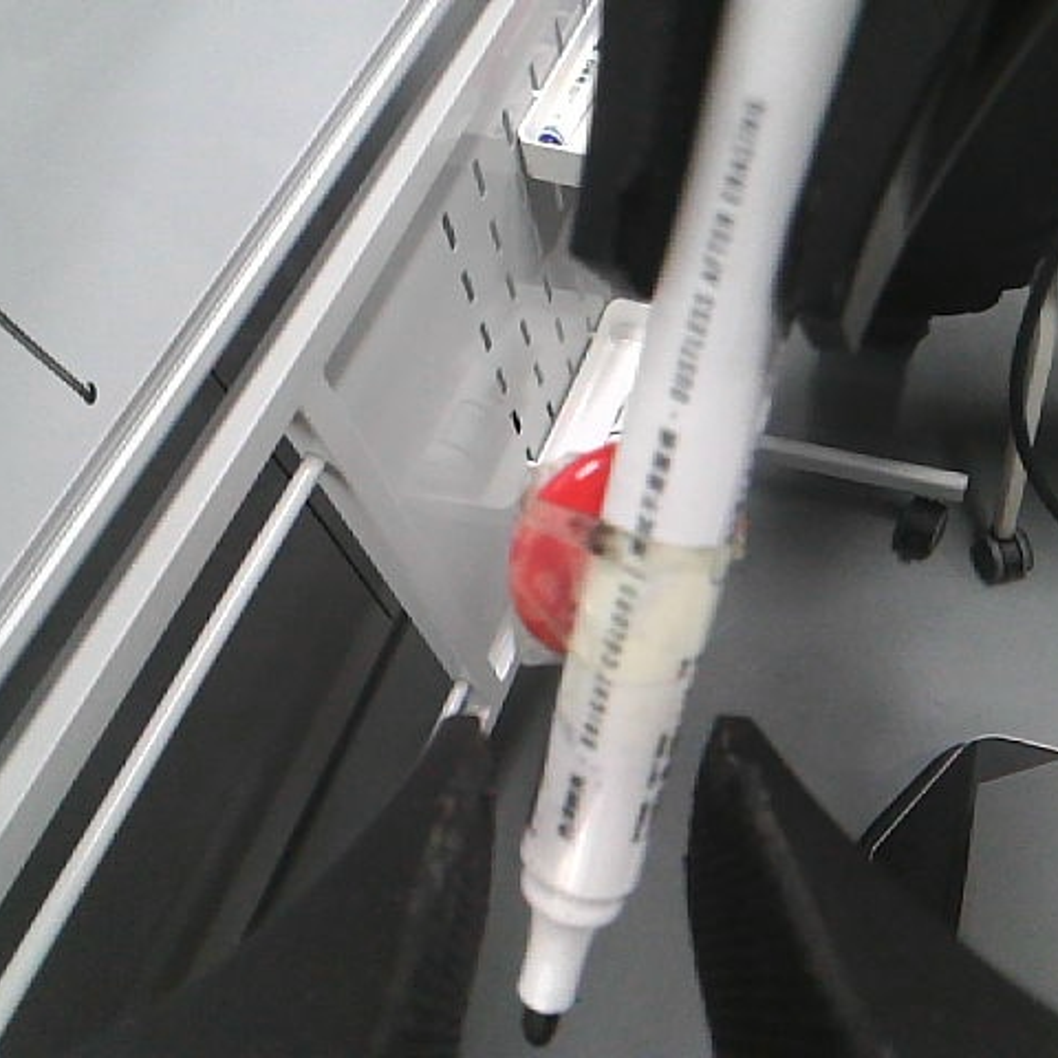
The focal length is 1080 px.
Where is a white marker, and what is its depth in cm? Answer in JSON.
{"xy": [649, 600], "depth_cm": 11.2}
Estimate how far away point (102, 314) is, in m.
0.342
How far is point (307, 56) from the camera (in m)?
0.409
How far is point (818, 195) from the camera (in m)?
0.094
